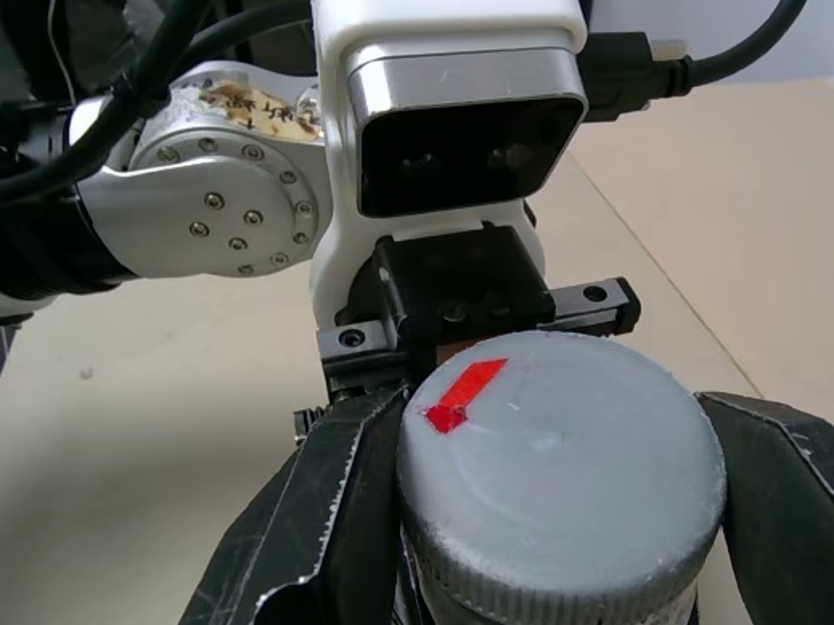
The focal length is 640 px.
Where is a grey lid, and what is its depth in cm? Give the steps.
Position in the image: (564, 511)
Opposite edges: (400, 482), (723, 482)
Size in pixels = 723 - 400 = 323 px
True size ≈ 4.4 cm
Depth = focal length * true size / size in pixels = 640 * 4.4 / 323 = 8.7 cm
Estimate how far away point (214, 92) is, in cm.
18.5
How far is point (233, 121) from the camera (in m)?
0.181
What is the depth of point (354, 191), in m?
0.134
